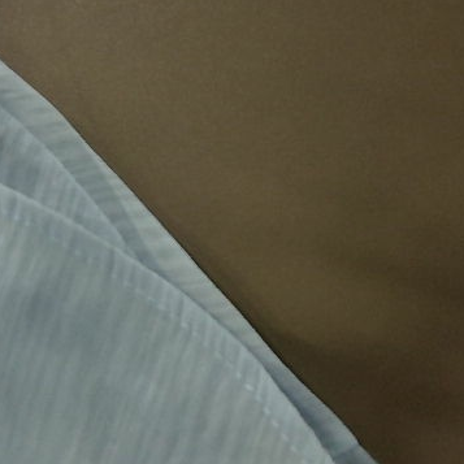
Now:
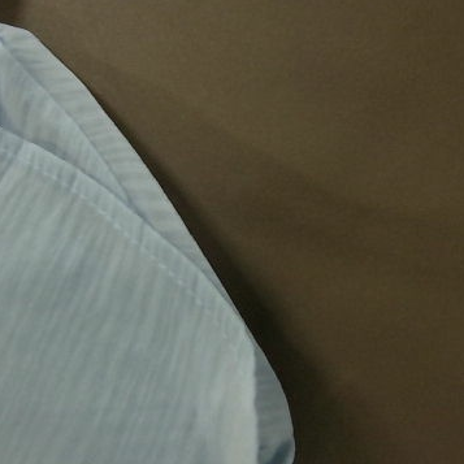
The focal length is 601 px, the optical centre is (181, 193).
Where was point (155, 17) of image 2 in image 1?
[131, 41]
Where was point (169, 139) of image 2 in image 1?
[150, 177]
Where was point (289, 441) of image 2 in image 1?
out of view
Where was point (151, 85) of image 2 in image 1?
[128, 116]
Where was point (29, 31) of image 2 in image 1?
out of view
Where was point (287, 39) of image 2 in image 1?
[280, 63]
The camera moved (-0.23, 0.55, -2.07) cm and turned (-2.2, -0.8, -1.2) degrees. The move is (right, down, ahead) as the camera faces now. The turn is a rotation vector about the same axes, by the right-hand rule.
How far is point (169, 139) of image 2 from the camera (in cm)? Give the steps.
Match in image 1: (150, 177)
Lens distortion: small
With the camera's turn undone = (150, 177) rotated by (2.2, 0.8, 1.2) degrees = (159, 153)
Shift in y = 153 - 139 = 14 px
Pixels from centre = 153 - 193 = -40 px
Depth = (focal length * move down - pixels from centre * move ahead) / shift = (601 * 0.55 - (-40) * (-2.07)) / 14 = (330.55 - 82.8) / 14 = 247.75 / 14 = 17.7 cm
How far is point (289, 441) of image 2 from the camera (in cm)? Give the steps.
Match in image 1: out of view, so can't triangulate
Depth by eye: about 15.3 cm
